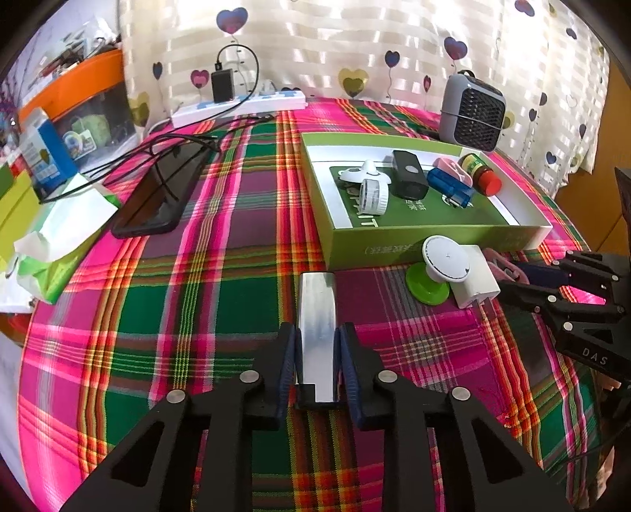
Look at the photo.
Query: How far into the scene is the point at (111, 203), counting from the camera?
(1) 16.8 cm
(2) 7.8 cm
Result: (1) 16.8 cm
Query: Tell me how far into the scene the point at (185, 295) sits, measured from the camera.
(1) 6.9 cm
(2) 13.8 cm
Result: (2) 13.8 cm
Query: Tell me the distance from the camera to the point at (505, 203).
(1) 37.3 cm
(2) 21.8 cm
Result: (2) 21.8 cm
Query: distance from camera to the point at (415, 160)?
(1) 21.4 cm
(2) 35.2 cm
Result: (1) 21.4 cm
Query: From the camera's point of view, which is nearer: the point at (433, 150) or the point at (458, 254)?
(1) the point at (433, 150)
(2) the point at (458, 254)
Result: (2) the point at (458, 254)
Query: What's the range from the camera to the point at (197, 336)?
(1) 7.5 cm
(2) 12.2 cm
Result: (2) 12.2 cm
Query: Measure the straight-line distance from the point at (197, 336) to the point at (111, 203).
(1) 8.1 cm
(2) 17.2 cm
(3) 1.8 cm
(4) 3.8 cm
Result: (2) 17.2 cm
Query: Using depth, how far is the point at (505, 203) from the point at (458, 254)?
(1) 18.4 cm
(2) 6.5 cm
(3) 10.9 cm
Result: (1) 18.4 cm
